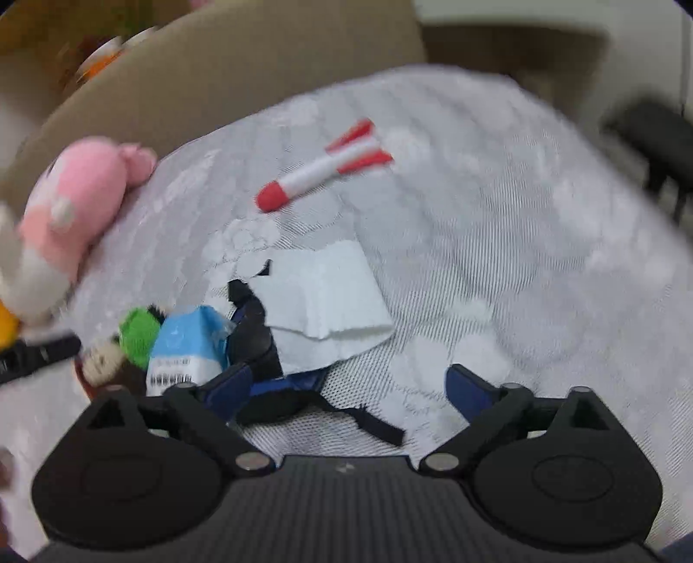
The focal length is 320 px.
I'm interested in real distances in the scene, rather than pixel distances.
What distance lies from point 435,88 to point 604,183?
36.2cm

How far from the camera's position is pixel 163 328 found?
0.788ft

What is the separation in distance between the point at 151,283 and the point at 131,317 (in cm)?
10.2

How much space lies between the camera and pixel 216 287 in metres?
0.33

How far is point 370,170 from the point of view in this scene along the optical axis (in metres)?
0.38

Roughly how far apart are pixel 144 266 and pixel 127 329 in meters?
0.16

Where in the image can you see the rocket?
(320, 169)

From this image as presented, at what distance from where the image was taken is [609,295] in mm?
195

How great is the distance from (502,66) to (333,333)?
1480 millimetres

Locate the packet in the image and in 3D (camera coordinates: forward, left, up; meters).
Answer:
(186, 346), at (0.222, 0.125, -0.042)

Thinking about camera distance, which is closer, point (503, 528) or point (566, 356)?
point (503, 528)

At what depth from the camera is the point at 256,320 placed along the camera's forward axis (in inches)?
9.18

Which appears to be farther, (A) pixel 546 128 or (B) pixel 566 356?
(A) pixel 546 128

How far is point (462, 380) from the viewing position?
11.8 cm

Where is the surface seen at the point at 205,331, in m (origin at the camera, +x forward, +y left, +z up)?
(0.232, 0.112, -0.030)

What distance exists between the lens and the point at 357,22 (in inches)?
21.66

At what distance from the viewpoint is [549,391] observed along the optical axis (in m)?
0.17

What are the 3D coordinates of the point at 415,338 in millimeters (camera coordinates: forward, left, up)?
(226, -47, -33)

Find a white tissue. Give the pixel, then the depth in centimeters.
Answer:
(328, 298), 26.5 centimeters

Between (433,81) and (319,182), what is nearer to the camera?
(319,182)
